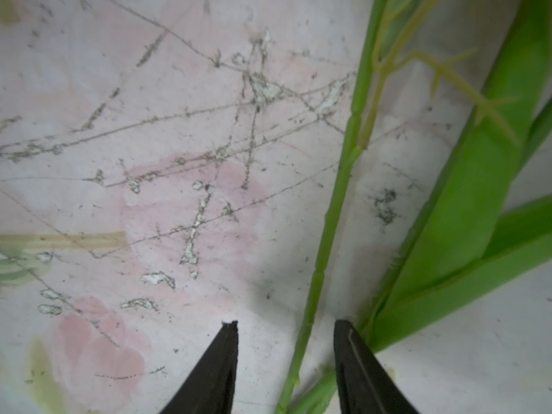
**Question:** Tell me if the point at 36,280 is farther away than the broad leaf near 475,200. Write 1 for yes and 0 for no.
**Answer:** 1

